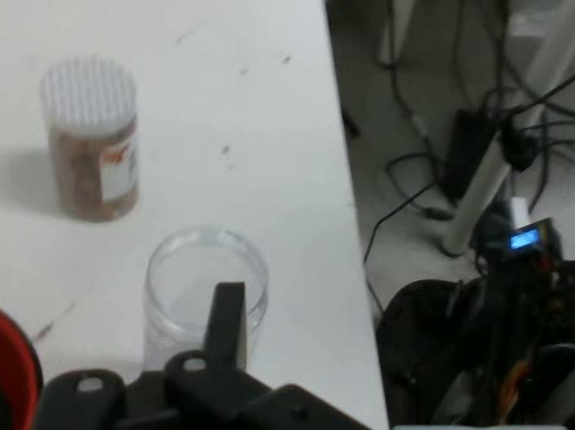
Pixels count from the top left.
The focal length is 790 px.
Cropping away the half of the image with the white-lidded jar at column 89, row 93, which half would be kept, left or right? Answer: right
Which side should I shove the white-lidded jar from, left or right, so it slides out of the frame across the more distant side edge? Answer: left
